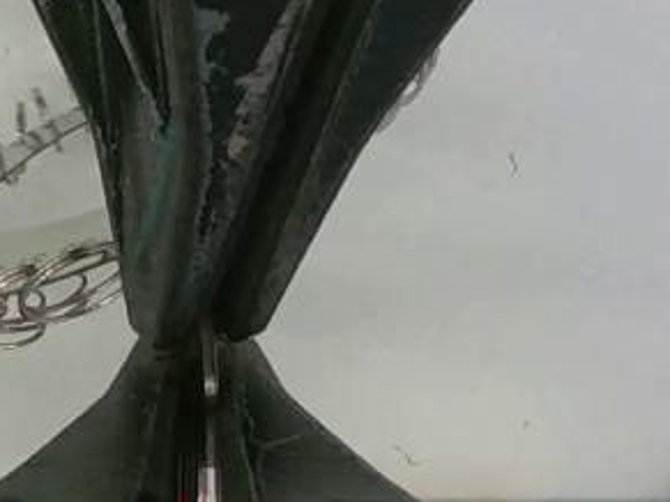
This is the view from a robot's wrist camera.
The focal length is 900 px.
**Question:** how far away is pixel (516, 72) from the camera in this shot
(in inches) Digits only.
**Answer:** 14.0

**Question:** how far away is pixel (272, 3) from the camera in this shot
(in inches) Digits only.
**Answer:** 2.9

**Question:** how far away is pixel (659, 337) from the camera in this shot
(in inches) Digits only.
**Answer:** 17.0

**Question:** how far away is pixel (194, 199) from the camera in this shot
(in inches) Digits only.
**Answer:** 3.7

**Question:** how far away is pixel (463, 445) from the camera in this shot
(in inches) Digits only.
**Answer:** 16.4

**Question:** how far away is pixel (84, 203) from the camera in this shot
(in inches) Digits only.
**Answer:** 12.3

